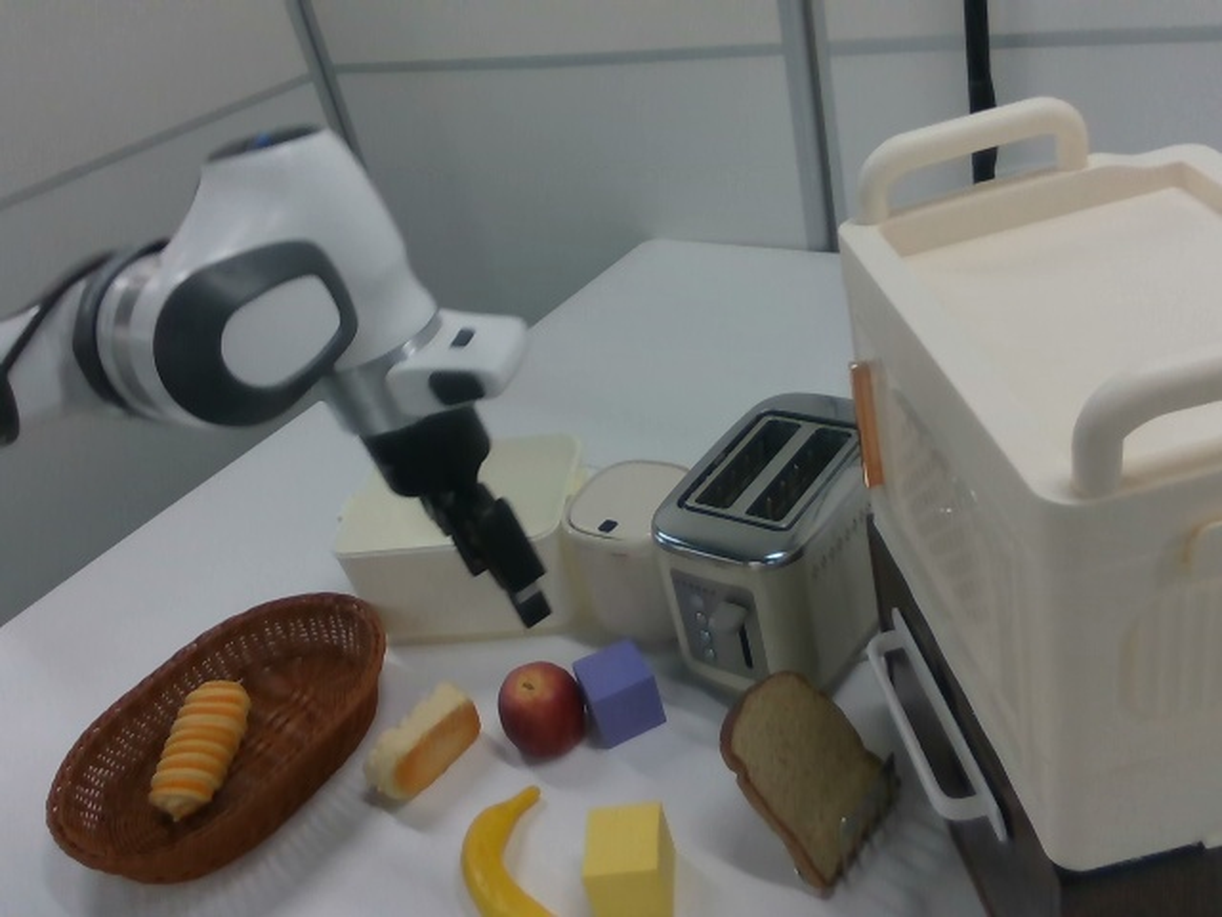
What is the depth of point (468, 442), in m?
0.72
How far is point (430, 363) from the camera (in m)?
0.67
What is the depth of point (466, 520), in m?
0.73
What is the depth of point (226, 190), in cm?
61.2
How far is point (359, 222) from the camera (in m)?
0.65
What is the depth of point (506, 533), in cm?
71.6
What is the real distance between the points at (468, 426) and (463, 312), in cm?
7.1
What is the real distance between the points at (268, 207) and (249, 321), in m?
0.07
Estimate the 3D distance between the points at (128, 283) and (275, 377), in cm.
9.5
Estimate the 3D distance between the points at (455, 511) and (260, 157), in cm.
24.6
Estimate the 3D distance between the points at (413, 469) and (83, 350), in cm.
19.7
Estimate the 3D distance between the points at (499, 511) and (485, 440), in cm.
5.3
